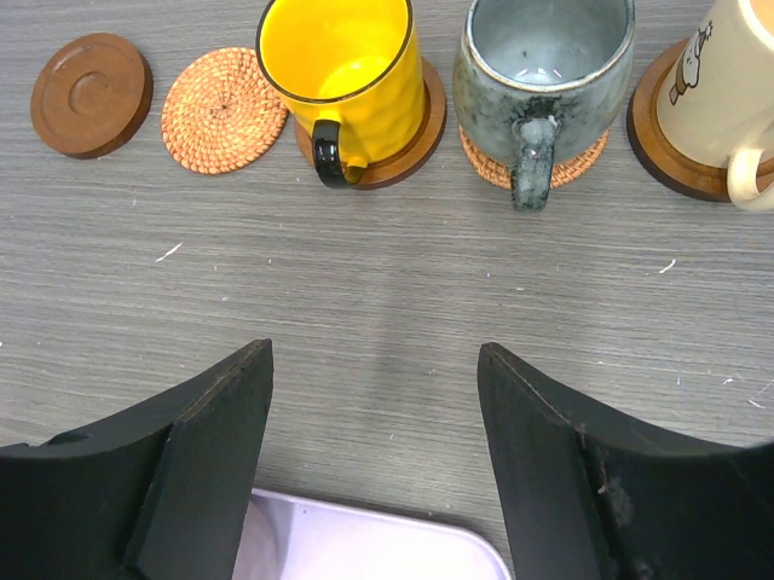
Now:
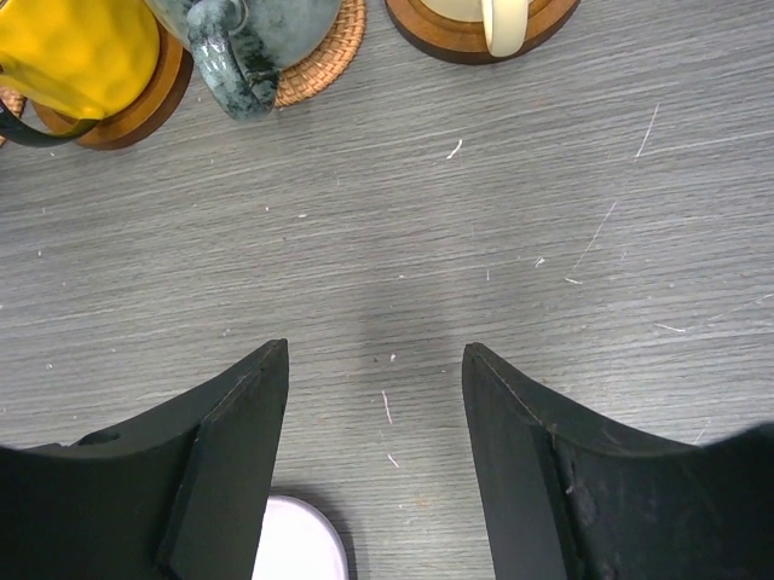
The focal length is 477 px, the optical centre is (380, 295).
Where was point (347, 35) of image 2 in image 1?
[591, 148]
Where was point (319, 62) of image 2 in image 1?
[563, 164]
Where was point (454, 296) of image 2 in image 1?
[644, 391]
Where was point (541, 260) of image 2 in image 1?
[729, 379]
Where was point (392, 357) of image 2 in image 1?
hidden
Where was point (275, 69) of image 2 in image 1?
hidden
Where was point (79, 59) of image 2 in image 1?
[382, 126]
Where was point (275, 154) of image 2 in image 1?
[504, 230]
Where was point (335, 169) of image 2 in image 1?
[556, 257]
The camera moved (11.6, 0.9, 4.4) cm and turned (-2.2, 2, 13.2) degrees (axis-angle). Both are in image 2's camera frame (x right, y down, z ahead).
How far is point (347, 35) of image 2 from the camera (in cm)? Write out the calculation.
Match in image 1: (591, 148)
Lens distortion: small
Without the rotation = (591, 148) rotated by (2.2, -2, -13.2) degrees = (533, 87)
Disparity in x = 533 − 347 = 186 px
Pixels from centre = 533 − 380 = 153 px
Depth = (focal length × move right − pixels from centre × move ahead) ÷ disparity = (477 × 11.6 − 153 × 4.4) ÷ 186 = (5533.2 − 673.2) ÷ 186 = 4860 ÷ 186 = 26.1 cm
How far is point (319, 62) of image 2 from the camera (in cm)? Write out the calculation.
Match in image 1: (563, 164)
Lens distortion: small
Without the rotation = (563, 164) rotated by (2.2, -2, -13.2) degrees = (510, 109)
Disparity in x = 510 − 319 = 191 px
Pixels from centre = 510 − 380 = 130 px
Depth = (focal length × move right − pixels from centre × move ahead) ÷ disparity = (477 × 11.6 − 130 × 4.4) ÷ 191 = (5533.2 − 572) ÷ 191 = 4961.2 ÷ 191 = 26.0 cm
